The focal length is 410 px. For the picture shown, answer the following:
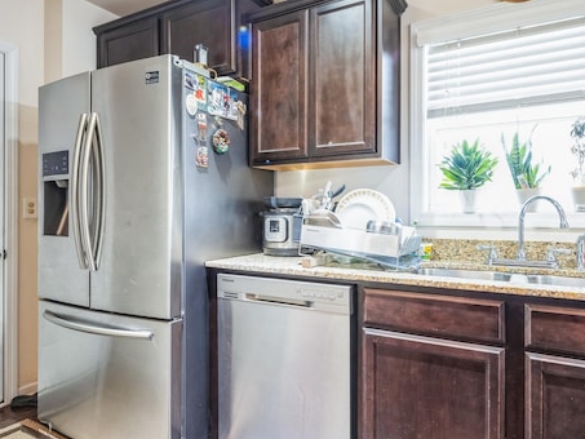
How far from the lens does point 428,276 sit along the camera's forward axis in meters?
1.51

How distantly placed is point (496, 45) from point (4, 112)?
2747 millimetres

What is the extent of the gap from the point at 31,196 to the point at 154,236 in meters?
1.31

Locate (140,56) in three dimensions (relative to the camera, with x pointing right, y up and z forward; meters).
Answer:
(-0.96, 1.03, 2.57)

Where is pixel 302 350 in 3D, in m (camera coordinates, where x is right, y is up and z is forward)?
(0.04, -0.54, 1.68)

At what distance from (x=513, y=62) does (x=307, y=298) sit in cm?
153

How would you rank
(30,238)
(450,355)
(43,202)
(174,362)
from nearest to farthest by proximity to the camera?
(450,355)
(174,362)
(43,202)
(30,238)

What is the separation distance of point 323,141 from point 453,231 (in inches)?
31.5

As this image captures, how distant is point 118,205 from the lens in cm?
183

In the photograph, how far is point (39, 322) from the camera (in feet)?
6.96

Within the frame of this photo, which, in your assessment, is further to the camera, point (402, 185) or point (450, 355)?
point (402, 185)

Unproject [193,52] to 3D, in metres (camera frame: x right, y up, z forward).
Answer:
(-0.57, 0.96, 2.36)

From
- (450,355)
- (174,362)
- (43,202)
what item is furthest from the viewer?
(43,202)

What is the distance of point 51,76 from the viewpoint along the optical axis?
2.59m

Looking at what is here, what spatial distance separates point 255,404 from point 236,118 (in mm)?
1397

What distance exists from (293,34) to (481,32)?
0.92 metres

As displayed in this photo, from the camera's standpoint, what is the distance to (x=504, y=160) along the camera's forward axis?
2.06m

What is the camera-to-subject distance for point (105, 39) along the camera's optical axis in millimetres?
2695

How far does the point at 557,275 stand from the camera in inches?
67.8

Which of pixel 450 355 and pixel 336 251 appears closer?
pixel 450 355

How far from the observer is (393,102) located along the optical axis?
2.12 meters

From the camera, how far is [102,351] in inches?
74.2
